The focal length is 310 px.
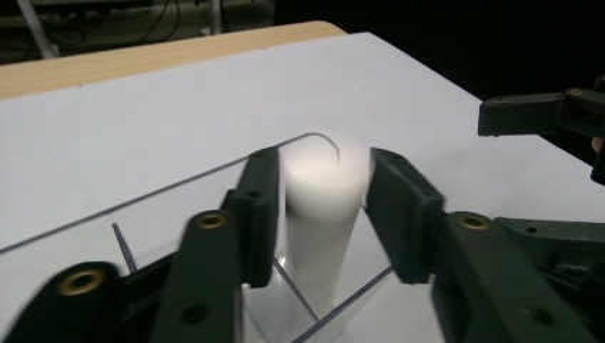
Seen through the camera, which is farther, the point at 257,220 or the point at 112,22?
the point at 112,22

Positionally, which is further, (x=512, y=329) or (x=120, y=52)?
(x=120, y=52)

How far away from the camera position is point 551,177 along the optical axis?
12.14 inches

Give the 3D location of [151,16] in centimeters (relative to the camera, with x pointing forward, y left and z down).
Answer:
(167.1, 81.9, -84.4)

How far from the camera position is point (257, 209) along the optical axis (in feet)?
0.256

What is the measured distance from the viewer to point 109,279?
6.0 cm

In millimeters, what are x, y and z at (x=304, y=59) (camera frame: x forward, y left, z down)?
(387, -2, -140)

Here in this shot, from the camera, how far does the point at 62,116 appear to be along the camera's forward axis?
256 millimetres

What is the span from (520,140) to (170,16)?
6.097 ft

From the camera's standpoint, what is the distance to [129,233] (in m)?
0.197

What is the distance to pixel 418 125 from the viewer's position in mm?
333

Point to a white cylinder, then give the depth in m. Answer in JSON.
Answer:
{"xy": [324, 215], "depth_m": 0.096}

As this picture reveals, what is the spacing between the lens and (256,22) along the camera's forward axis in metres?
1.844

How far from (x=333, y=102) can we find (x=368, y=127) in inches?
1.96

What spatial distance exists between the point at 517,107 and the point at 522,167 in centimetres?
16.7

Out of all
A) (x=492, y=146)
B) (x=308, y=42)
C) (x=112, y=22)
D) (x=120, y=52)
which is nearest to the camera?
(x=492, y=146)

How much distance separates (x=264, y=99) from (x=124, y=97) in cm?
13.0

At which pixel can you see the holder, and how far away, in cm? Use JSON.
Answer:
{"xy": [143, 207], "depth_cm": 21.1}

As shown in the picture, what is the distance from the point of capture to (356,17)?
101.0cm
